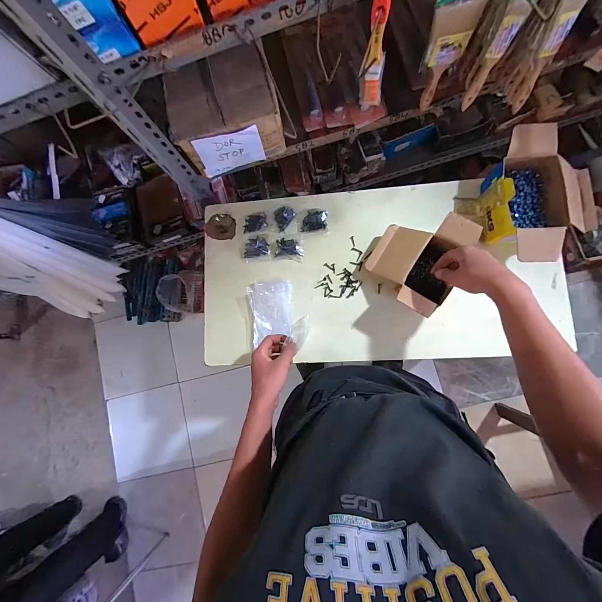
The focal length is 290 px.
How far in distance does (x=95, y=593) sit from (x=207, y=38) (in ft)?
7.084

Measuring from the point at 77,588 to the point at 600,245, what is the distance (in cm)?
274.3

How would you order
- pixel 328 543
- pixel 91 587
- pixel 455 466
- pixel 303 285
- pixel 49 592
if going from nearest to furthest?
pixel 328 543
pixel 455 466
pixel 303 285
pixel 49 592
pixel 91 587

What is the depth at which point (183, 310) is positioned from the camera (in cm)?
141.2

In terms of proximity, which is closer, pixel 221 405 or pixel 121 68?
pixel 121 68

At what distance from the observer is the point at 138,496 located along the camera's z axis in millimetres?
1390

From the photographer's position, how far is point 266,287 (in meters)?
0.653

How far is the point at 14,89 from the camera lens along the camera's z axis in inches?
16.41

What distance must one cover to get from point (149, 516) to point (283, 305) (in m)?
1.410

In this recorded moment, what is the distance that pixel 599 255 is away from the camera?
1.217 m

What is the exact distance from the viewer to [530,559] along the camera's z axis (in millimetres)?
164

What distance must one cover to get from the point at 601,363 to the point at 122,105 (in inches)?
72.55

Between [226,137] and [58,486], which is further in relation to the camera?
[58,486]

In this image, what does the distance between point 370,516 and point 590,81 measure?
1.260 metres

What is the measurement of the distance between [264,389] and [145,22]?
1.815 feet

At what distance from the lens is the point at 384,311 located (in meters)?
0.649

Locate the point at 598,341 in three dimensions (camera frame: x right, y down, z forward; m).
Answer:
(1.272, 0.173, 1.239)

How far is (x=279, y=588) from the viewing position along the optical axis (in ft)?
0.567

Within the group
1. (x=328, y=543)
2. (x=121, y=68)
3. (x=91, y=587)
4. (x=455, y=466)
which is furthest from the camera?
(x=91, y=587)

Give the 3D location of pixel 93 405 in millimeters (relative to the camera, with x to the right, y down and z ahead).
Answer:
(-1089, 551, 1524)

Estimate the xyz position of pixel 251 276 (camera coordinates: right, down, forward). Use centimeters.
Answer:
(-12.1, -6.0, 70.3)

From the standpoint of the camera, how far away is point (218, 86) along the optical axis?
57.0 cm

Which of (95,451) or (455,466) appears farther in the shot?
(95,451)
